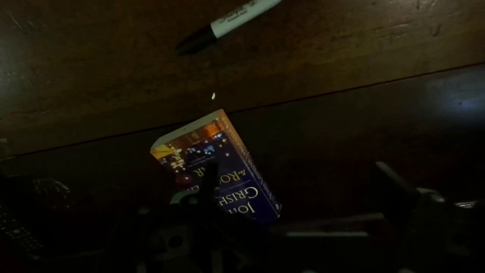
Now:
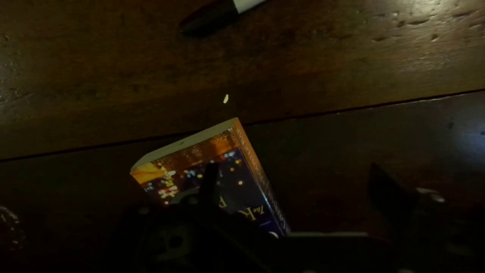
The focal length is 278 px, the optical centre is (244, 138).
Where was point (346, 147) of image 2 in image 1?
[303, 125]
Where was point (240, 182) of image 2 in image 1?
[227, 154]
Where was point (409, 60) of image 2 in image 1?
[341, 62]
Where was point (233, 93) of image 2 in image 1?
[218, 91]
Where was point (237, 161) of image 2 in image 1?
[223, 140]
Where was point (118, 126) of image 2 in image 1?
[137, 119]
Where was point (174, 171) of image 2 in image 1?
[180, 149]
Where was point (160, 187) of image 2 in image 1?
[171, 160]
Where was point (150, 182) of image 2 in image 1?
[164, 158]
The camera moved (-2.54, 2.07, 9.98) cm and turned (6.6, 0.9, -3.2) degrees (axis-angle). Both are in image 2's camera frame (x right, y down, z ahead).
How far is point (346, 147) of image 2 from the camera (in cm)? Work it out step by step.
In image 1: (303, 125)
Lens distortion: small
Corrected for the turn = (303, 125) rotated by (-6.6, -0.9, 3.2) degrees = (298, 160)
Parallax in x = 298 − 346 = -48 px
Pixels from centre = 298 − 244 = 54 px
Depth = (focal length × move right − pixels from centre × move ahead) / parallax = (278 × (-2.54) − 54 × 9.98) / (-48) = (-706.12 − 538.92) / (-48) = -1245.04 / (-48) = 25.9 cm
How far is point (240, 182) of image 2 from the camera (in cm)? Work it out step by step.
In image 1: (227, 154)
Lens distortion: small
Corrected for the turn = (227, 154) rotated by (-6.6, -0.9, 3.2) degrees = (221, 185)
Parallax in x = 221 − 240 = -19 px
Pixels from centre = 221 − 244 = -23 px
Depth = (focal length × move right − pixels from centre × move ahead) / parallax = (278 × (-2.54) − (-23) × 9.98) / (-19) = (-706.12 − (-229.54)) / (-19) = -476.58 / (-19) = 25.1 cm
